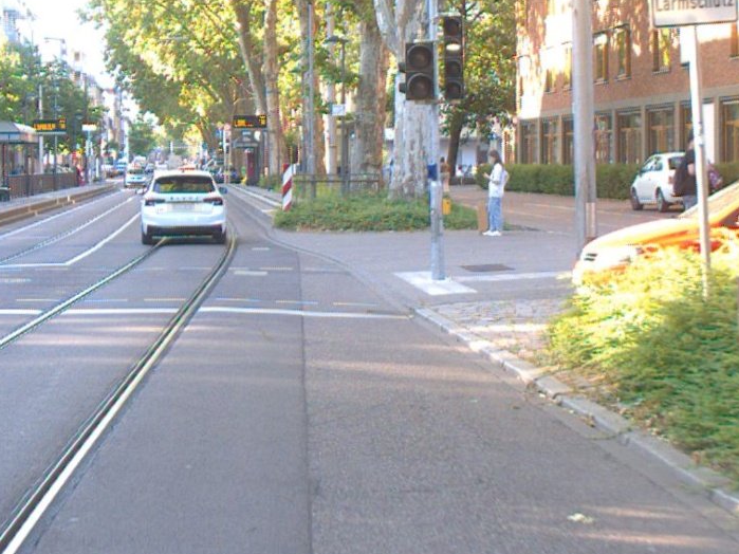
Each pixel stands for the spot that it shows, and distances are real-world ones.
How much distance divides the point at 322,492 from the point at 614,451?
2.24 metres

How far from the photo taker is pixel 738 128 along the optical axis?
51.7m

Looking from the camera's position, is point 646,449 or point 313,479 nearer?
point 313,479

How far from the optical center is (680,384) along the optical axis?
10356 mm

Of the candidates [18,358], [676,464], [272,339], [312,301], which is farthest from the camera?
[312,301]

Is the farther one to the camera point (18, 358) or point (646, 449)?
point (18, 358)

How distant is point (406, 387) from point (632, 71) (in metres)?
51.5

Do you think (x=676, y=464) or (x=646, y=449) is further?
(x=646, y=449)

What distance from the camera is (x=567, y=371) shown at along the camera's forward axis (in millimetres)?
12918

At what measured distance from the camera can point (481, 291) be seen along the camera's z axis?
2112cm

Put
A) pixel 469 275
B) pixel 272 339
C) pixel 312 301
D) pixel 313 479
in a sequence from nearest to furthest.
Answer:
pixel 313 479
pixel 272 339
pixel 312 301
pixel 469 275

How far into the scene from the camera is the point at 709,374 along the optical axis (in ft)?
32.9

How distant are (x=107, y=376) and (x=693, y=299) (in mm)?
4252

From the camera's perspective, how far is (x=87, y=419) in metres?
10.4

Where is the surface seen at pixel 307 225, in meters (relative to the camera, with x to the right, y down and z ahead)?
(-1.36, -1.07, 37.02)

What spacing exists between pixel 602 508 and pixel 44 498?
2.62 meters

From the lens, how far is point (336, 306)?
19.2m

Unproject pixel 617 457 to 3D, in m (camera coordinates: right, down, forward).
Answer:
(1.35, 0.94, 9.59)

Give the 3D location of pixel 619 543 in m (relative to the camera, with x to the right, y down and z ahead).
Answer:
(1.03, 1.06, 7.33)

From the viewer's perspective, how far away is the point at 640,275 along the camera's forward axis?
1313 centimetres

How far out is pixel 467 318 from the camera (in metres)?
17.6

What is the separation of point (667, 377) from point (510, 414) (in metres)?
1.18

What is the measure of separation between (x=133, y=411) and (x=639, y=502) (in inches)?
142
